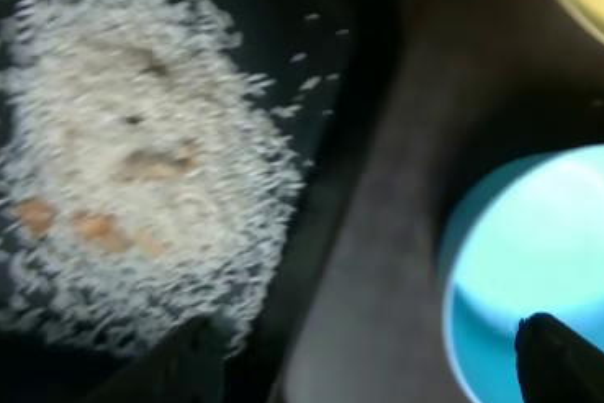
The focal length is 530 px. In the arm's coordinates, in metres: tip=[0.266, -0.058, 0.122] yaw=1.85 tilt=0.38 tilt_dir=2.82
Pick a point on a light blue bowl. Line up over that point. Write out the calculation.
Light blue bowl: at (585, 238)
Spot straight below the gripper: (295, 191)
Error right in the picture ≈ 0.132 m
Error up in the picture ≈ -0.025 m
Picture right, in the arm's axes = (cos(yaw), sin(yaw)) = (cos(1.85), sin(1.85)) = (-0.276, 0.961)
Picture up, in the arm's axes = (-sin(yaw), cos(yaw)) = (-0.961, -0.276)
Move = error right × picture right + error up × picture up = 0.132 × (-0.276, 0.961) + (-0.025) × (-0.961, -0.276) = (-0.012, 0.134) m
Goal = tip + move = (0.266, -0.058) + (-0.012, 0.134) = (0.254, 0.076) m
Distance to move = √((-0.012)² + 0.134²) = 0.135 m
Already lined up (within 0.02 m)? 0.135 ≥ 0.02, so no
